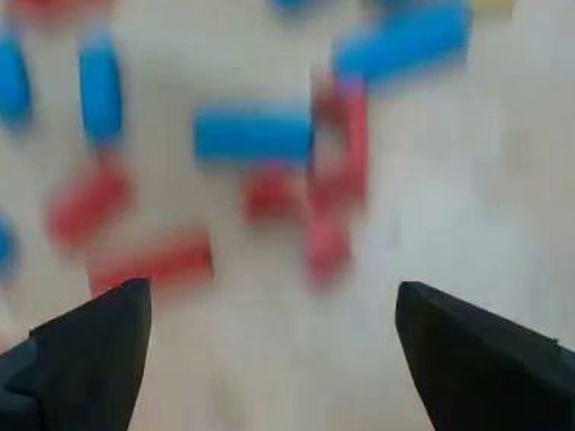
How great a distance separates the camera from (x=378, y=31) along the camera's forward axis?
0.997 ft

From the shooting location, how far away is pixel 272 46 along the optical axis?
1.108 feet

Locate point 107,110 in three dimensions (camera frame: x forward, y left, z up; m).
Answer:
(0.337, 0.127, 0.074)

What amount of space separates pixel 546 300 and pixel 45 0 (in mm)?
430

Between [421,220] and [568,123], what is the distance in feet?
0.301

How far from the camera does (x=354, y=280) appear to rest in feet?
0.907

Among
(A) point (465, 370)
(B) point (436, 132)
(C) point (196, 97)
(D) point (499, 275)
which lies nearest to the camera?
(A) point (465, 370)

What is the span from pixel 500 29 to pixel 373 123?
0.299ft

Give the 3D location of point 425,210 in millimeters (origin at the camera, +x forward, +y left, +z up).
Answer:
(280, -74, 3)

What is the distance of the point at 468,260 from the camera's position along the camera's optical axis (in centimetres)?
26.7

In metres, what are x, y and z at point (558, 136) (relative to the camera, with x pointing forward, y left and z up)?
(0.276, -0.142, 0.042)

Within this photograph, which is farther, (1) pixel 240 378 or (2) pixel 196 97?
(2) pixel 196 97

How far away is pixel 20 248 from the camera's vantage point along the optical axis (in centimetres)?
33.5

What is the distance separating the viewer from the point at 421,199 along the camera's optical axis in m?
0.282

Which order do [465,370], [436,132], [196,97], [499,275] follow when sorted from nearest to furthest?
[465,370]
[499,275]
[436,132]
[196,97]

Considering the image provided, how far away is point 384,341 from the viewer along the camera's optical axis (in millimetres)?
263

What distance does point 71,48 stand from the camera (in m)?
0.386

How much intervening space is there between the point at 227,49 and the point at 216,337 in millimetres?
198

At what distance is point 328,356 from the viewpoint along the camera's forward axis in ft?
0.877

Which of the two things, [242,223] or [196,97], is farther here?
[196,97]

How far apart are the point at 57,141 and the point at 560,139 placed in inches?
12.93

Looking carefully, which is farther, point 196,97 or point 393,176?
point 196,97

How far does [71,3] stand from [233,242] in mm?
264
